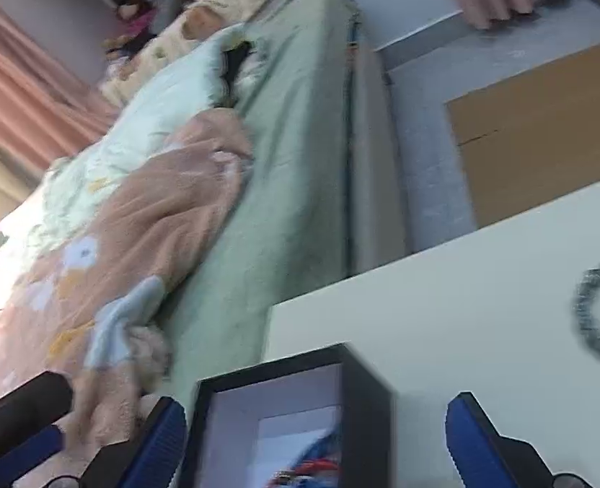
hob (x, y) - hob not visible
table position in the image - <459, 307>
